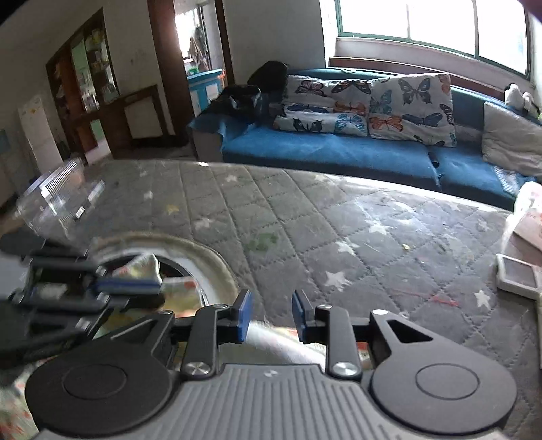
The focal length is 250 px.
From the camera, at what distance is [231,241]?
28.1 centimetres

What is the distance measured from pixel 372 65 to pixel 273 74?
80.8 centimetres

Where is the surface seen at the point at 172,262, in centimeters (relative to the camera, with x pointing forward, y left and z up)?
(26.7, 11.1, -3.2)

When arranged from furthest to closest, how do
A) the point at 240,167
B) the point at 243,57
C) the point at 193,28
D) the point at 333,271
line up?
the point at 193,28 > the point at 243,57 > the point at 240,167 > the point at 333,271

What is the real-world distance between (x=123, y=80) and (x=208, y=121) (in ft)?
6.60

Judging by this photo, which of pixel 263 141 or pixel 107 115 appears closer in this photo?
pixel 263 141

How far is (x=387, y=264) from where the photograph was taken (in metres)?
0.23

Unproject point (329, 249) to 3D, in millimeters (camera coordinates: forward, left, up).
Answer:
(255, -60, -16)

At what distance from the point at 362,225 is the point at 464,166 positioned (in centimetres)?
121.9

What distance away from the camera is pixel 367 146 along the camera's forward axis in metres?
1.21

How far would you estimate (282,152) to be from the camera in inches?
48.02

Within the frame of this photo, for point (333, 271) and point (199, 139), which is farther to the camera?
point (199, 139)

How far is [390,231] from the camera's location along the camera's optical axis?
0.867ft

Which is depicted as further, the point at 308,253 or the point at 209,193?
the point at 209,193

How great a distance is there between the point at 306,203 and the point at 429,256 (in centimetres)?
16.5

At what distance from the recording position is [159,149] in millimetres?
2531

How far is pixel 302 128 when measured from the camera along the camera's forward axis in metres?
1.43

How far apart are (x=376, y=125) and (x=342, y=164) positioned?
503 millimetres

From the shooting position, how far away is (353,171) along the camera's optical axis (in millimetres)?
1106

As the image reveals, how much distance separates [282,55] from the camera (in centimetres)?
155.8

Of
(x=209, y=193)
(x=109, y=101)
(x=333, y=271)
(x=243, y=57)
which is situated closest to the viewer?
(x=333, y=271)

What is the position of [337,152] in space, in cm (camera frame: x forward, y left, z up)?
(116.8, -32.3, 40.2)

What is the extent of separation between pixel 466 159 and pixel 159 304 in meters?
1.56
